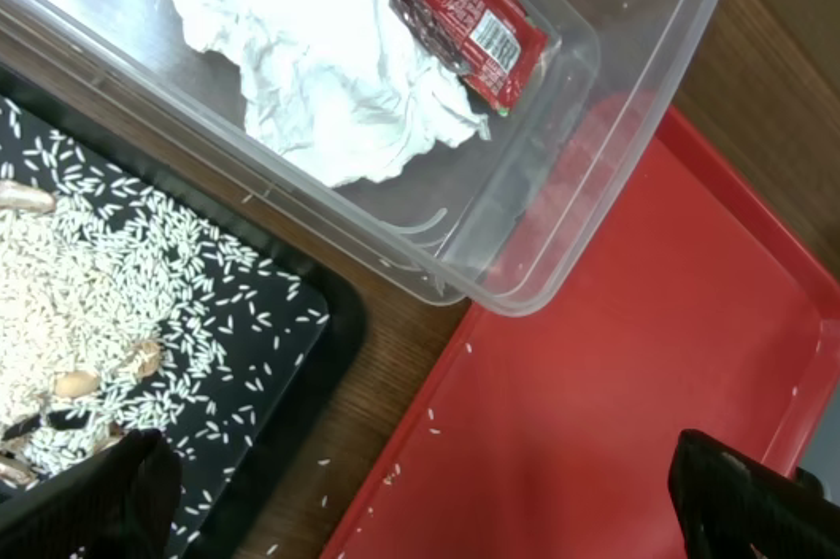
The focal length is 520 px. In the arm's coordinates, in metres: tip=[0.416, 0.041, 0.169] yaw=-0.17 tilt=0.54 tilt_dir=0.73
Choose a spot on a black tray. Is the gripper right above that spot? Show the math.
Black tray: at (289, 361)
Going straight down, the gripper lands at: (300, 326)
Error right in the picture ≈ -0.005 m
Error up in the picture ≈ -0.018 m
Picture right, in the arm's axes = (cos(yaw), sin(yaw)) = (cos(-0.17), sin(-0.17)) = (0.986, -0.169)
Picture up, in the arm's axes = (-sin(yaw), cos(yaw)) = (0.169, 0.986)
Move = error right × picture right + error up × picture up = -0.005 × (0.986, -0.169) + (-0.018) × (0.169, 0.986) = (-0.008, -0.017) m
Goal = tip + move = (0.416, 0.041) + (-0.008, -0.017) = (0.408, 0.024) m
Distance to move = √((-0.008)² + (-0.017)²) = 0.019 m
Lined up (within 0.02 m)? 0.019 < 0.02, so yes
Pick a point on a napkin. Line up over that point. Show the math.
Napkin: at (339, 97)
Going straight down, the gripper lands at: (300, 326)
Error right in the picture ≈ 0.016 m
Error up in the picture ≈ 0.111 m
Picture right, in the arm's axes = (cos(yaw), sin(yaw)) = (cos(-0.17), sin(-0.17)) = (0.986, -0.169)
Picture up, in the arm's axes = (-sin(yaw), cos(yaw)) = (0.169, 0.986)
Move = error right × picture right + error up × picture up = 0.016 × (0.986, -0.169) + 0.111 × (0.169, 0.986) = (0.035, 0.107) m
Goal = tip + move = (0.416, 0.041) + (0.035, 0.107) = (0.451, 0.148) m
Distance to move = √(0.035² + 0.107²) = 0.113 m
Lined up before the move (within 0.02 m)? 0.113 ≥ 0.02, so no
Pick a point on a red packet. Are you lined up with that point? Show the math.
Red packet: at (470, 26)
Going straight down, the gripper lands at: (300, 326)
Error right in the picture ≈ 0.082 m
Error up in the picture ≈ 0.153 m
Picture right, in the arm's axes = (cos(yaw), sin(yaw)) = (cos(-0.17), sin(-0.17)) = (0.986, -0.169)
Picture up, in the arm's axes = (-sin(yaw), cos(yaw)) = (0.169, 0.986)
Move = error right × picture right + error up × picture up = 0.082 × (0.986, -0.169) + 0.153 × (0.169, 0.986) = (0.107, 0.137) m
Goal = tip + move = (0.416, 0.041) + (0.107, 0.137) = (0.523, 0.178) m
Distance to move = √(0.107² + 0.137²) = 0.174 m
Lined up (within 0.02 m)? 0.174 ≥ 0.02, so no
